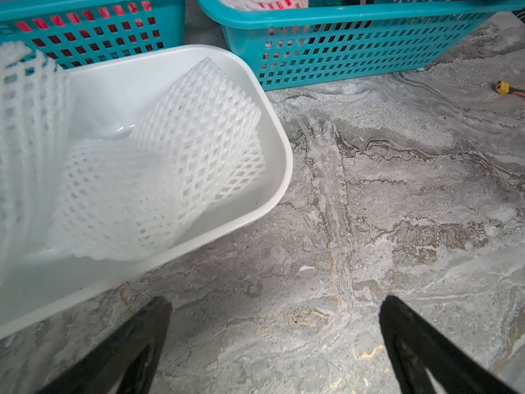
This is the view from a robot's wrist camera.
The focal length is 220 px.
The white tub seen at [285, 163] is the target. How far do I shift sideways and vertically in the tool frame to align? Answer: 0.7 centimetres right, 2.6 centimetres up
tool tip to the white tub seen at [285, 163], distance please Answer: 10.0 centimetres
